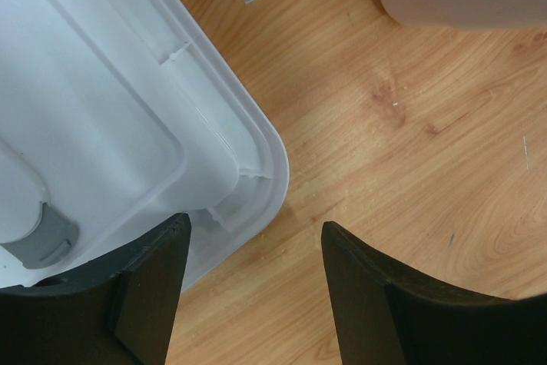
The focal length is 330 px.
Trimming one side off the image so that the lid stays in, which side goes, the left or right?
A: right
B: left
A: right
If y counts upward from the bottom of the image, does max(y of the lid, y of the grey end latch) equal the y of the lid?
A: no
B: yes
B: yes
